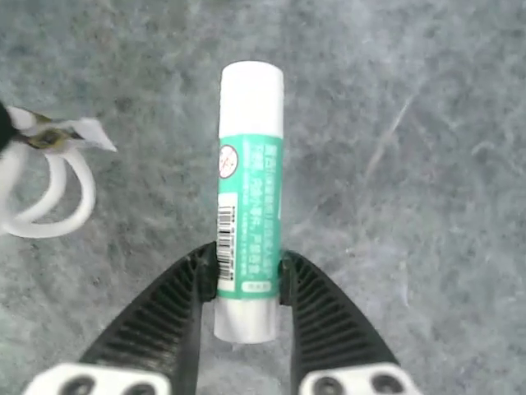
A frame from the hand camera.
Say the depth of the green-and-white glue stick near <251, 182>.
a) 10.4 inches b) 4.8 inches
b)
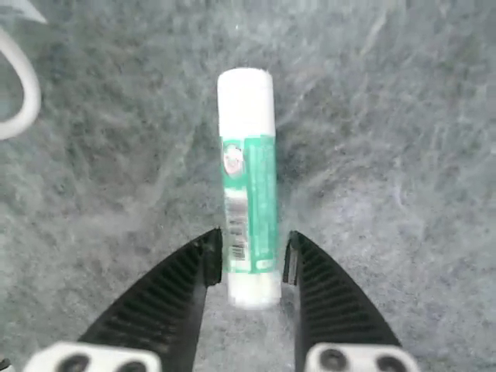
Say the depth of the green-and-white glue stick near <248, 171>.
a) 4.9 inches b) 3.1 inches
a)
